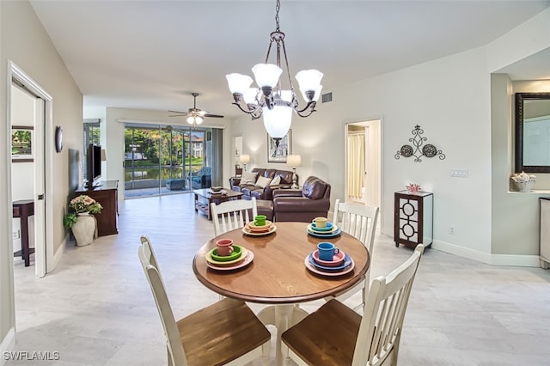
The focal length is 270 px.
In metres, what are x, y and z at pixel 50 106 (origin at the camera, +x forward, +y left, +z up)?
(3.25, 2.70, 0.93)

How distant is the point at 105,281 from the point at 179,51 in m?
2.97

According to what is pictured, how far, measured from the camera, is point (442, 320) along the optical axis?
227 centimetres

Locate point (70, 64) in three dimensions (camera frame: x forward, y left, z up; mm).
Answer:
(4188, 3166, 1833)

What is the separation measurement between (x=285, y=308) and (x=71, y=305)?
213cm

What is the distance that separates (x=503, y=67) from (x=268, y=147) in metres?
5.74

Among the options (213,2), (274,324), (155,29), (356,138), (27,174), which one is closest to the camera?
(274,324)

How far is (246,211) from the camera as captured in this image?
2.70 meters

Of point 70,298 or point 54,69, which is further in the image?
point 54,69

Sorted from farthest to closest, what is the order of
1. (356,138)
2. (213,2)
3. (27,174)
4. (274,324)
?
(356,138) > (27,174) > (213,2) > (274,324)

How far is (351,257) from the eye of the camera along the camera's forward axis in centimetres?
161

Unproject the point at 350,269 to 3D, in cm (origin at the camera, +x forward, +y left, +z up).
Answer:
(143, -40, -46)

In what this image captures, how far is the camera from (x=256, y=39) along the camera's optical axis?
3.23 m

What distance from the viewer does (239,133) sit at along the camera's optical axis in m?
9.55

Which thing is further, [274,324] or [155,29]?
[155,29]

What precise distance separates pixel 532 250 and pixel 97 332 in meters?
4.78

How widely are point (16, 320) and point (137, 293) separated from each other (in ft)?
2.96

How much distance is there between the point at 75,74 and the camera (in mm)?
4660

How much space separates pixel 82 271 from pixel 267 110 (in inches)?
119

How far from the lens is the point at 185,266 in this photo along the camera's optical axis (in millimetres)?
3352

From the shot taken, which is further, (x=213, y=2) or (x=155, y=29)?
(x=155, y=29)

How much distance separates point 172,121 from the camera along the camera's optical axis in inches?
348

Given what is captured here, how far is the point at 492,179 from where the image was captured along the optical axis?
3428mm
